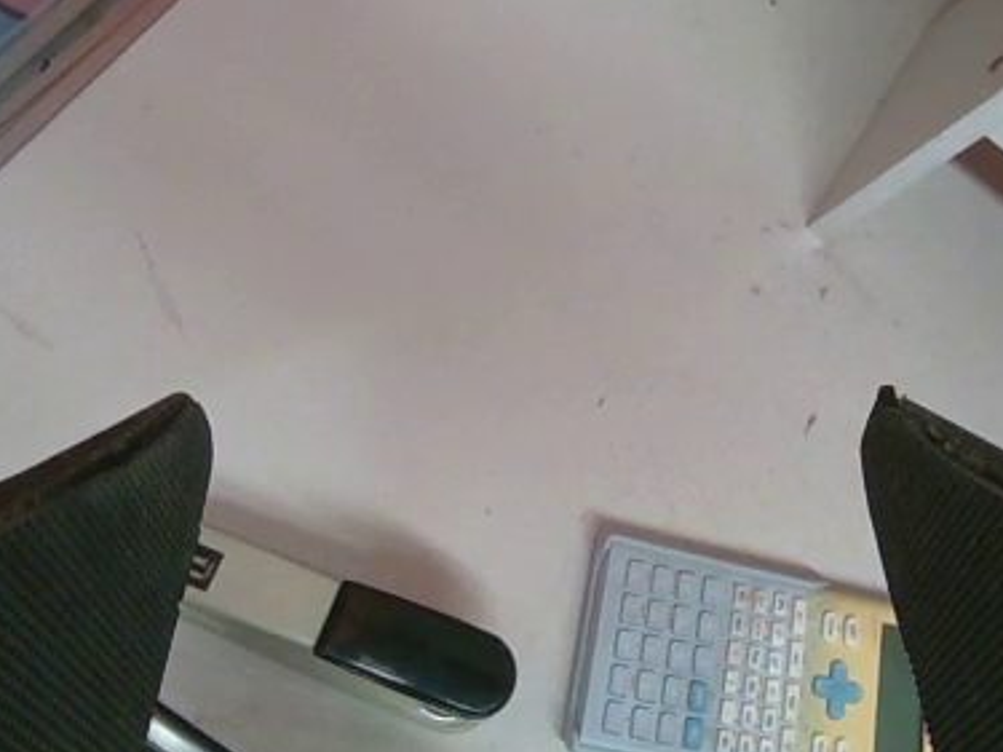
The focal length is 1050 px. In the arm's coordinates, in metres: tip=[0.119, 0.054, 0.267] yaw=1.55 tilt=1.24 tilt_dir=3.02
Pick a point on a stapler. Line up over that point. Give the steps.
Stapler: at (362, 643)
Spot straight below the gripper: (330, 572)
Offset right in the image ≈ 0.006 m
Offset up in the image ≈ -0.026 m
Image right, in the arm's axes = (cos(yaw), sin(yaw)) = (cos(1.55), sin(1.55)) = (0.021, 1.000)
Image up, in the arm's axes = (-sin(yaw), cos(yaw)) = (-1.000, 0.021)
Move = offset right * image right + offset up * image up = 0.006 * (0.021, 1.000) + (-0.026) * (-1.000, 0.021) = (0.026, 0.005) m
Target = tip + move = (0.119, 0.054) + (0.026, 0.005) = (0.145, 0.059) m
Distance to move = sqrt(0.026^2 + 0.005^2) = 0.026 m
Lined up before moving (within 0.02 m)? 0.026 >= 0.02, so no
